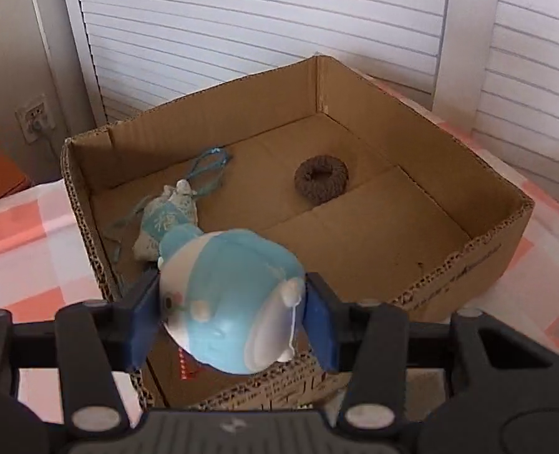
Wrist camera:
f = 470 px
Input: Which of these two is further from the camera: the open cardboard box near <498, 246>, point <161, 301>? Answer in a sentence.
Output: Of the open cardboard box near <498, 246> and point <161, 301>, the more remote from the camera is the open cardboard box near <498, 246>.
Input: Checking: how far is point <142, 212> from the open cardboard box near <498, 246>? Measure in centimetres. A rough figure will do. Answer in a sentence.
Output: The straight-line distance between point <142, 212> and the open cardboard box near <498, 246> is 25 cm.
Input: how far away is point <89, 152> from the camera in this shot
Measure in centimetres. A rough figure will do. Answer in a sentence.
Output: The camera sees point <89, 152> at a depth of 35 cm.
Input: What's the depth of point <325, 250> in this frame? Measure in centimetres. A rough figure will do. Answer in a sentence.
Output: The distance from the camera to point <325, 250> is 33 cm.
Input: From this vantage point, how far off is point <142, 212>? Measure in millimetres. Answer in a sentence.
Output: Seen from the camera, point <142, 212> lies at a depth of 333 mm.
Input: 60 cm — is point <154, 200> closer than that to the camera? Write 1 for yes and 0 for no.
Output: 1
